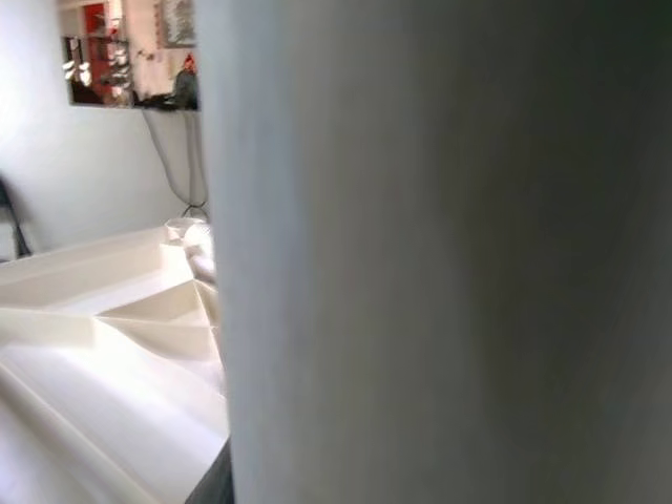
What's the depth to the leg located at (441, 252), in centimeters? 7.8 cm
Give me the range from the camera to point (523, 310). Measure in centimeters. 7.7 cm
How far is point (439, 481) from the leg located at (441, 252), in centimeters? 4.9 cm
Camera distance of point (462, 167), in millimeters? 73 mm
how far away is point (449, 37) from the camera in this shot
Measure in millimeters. 69 mm
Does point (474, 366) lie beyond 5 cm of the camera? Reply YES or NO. YES
